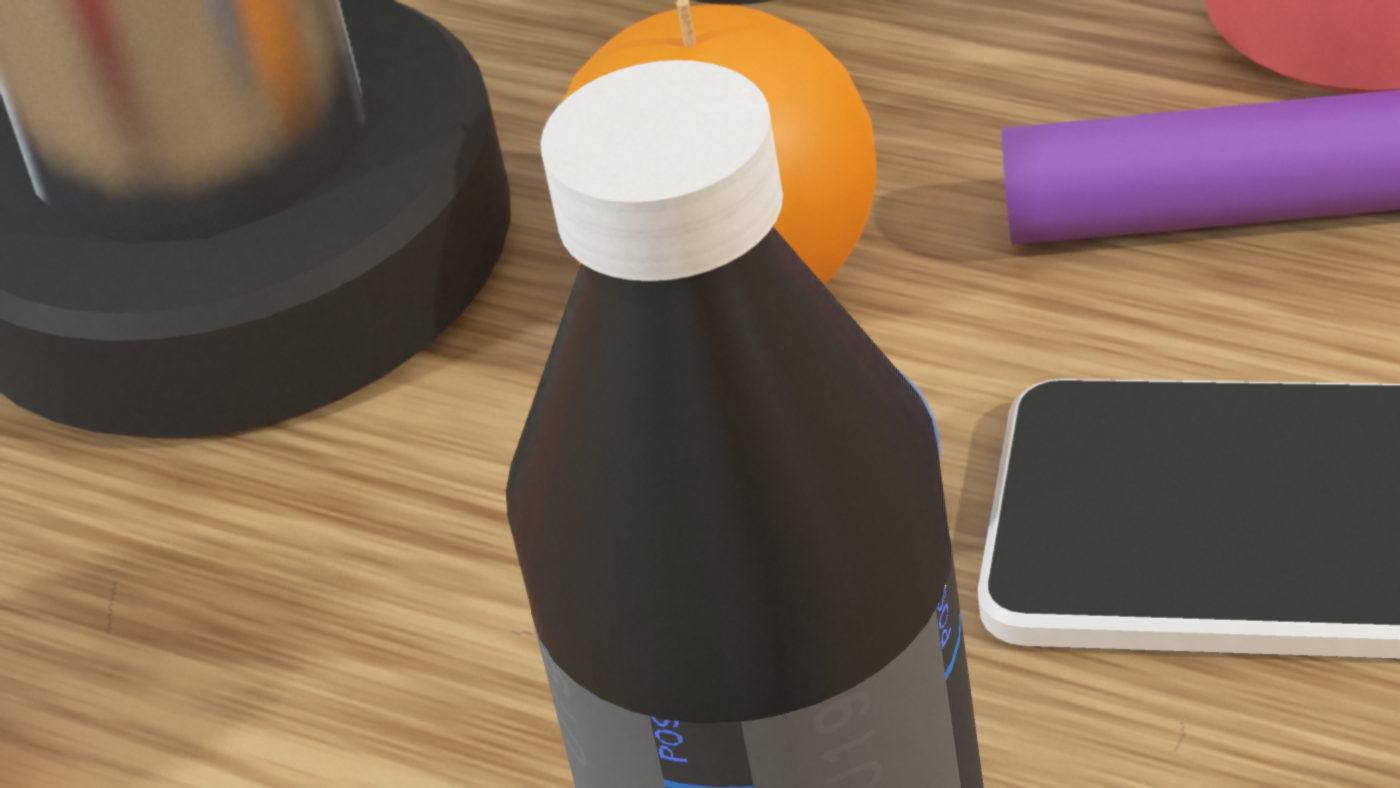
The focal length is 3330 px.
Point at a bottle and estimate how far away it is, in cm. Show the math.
Pixel: (726, 477)
Edge pixels: (510, 465), (927, 410)
Apparent span = √((927 − 510)² + (465 − 410)²) = 421 px
Actual span ≈ 5.9 cm
Depth = focal length × actual span / apparent span = 3330 × 5.9 / 421 = 46.7 cm
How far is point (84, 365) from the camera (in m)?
0.694
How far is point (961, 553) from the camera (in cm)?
64.8
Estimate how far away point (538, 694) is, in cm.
63.6
